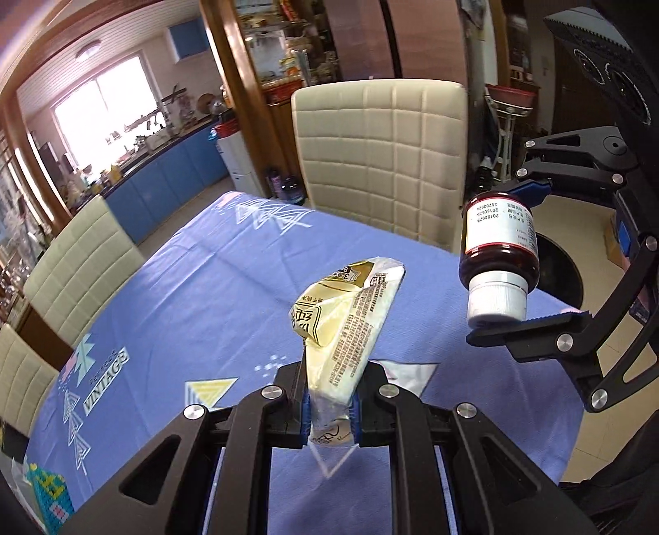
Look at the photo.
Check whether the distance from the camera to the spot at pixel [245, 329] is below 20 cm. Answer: no
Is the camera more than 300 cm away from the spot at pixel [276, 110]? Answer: no
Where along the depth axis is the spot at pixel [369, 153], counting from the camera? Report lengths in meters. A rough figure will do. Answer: Its depth is about 0.46 m.
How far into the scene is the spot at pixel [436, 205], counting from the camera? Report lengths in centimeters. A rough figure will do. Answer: It's roughly 43 cm from the lens.
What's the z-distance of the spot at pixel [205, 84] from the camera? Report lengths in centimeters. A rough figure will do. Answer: It's about 236 cm away.
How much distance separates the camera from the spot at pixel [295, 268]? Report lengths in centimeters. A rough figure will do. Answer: I'd say 35 cm.
